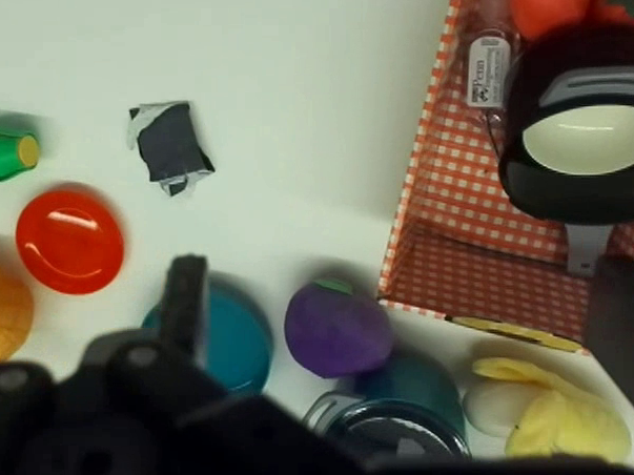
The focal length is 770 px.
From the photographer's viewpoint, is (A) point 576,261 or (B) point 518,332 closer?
(B) point 518,332

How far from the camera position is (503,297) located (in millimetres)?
544

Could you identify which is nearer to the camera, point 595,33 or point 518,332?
point 595,33

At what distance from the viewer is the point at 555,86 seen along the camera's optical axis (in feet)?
1.414

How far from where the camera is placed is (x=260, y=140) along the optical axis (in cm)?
60.4

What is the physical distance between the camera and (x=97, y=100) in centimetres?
60.7

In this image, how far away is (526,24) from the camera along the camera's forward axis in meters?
0.494

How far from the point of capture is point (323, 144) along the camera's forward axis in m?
0.599

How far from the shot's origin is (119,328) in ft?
2.257

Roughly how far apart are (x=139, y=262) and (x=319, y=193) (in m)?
0.171

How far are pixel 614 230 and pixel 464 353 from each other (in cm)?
15.9

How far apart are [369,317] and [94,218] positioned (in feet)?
0.790

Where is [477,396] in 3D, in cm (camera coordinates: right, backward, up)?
(12.2, -61.6, -12.1)

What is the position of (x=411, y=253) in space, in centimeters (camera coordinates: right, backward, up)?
(6.8, -57.4, -1.1)

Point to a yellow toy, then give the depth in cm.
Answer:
(566,422), 58.3 cm

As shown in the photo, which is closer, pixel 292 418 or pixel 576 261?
pixel 292 418

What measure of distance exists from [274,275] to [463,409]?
18.1cm

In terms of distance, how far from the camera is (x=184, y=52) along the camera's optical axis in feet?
1.918
